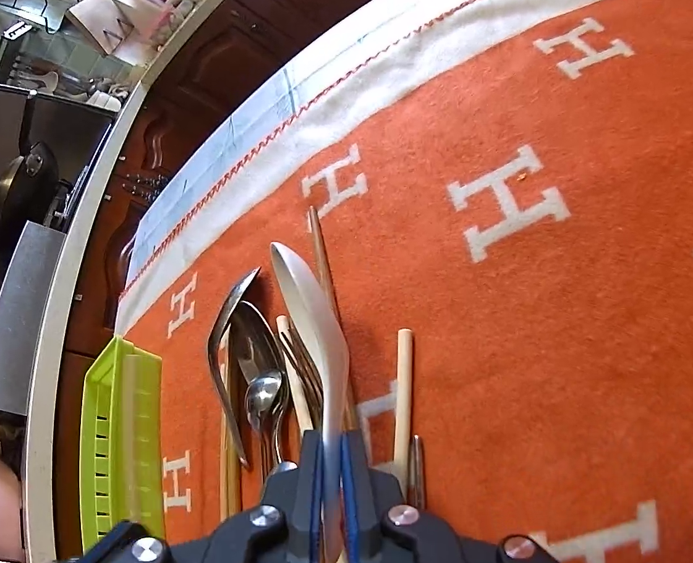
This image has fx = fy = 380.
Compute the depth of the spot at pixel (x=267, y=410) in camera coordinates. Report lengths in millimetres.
Close to 182 millimetres.
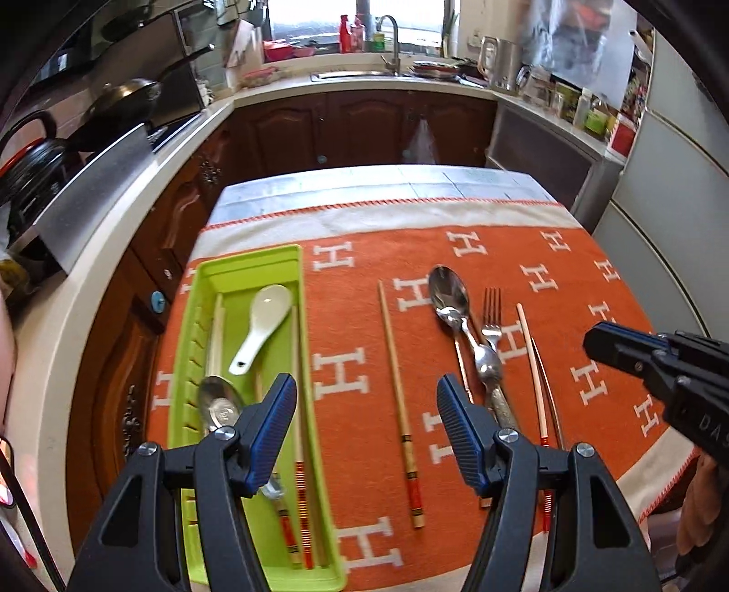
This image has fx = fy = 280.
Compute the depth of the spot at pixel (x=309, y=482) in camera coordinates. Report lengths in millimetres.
Close to 184 millimetres.
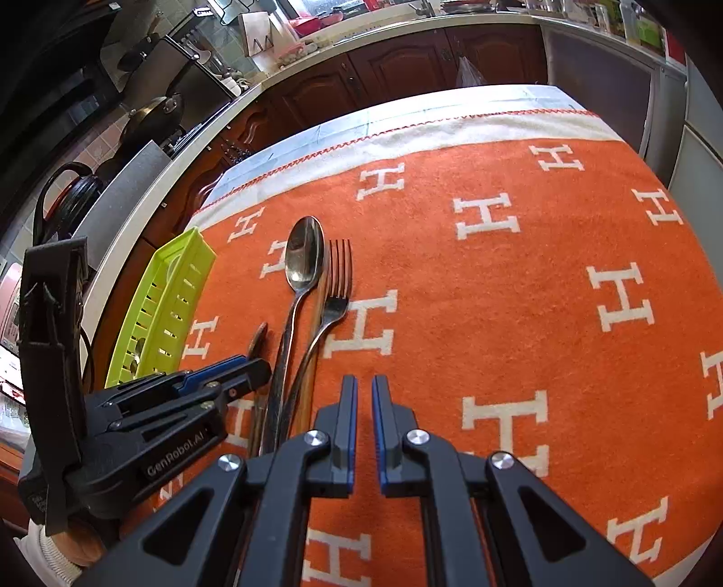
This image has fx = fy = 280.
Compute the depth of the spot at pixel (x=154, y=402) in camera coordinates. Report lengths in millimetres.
Close to 133 millimetres.
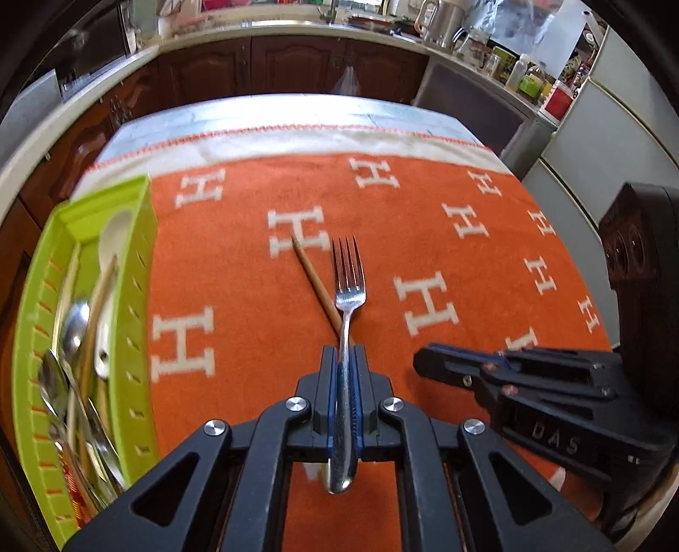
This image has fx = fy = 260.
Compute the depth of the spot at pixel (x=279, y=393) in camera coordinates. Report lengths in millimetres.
Close to 140 millimetres.
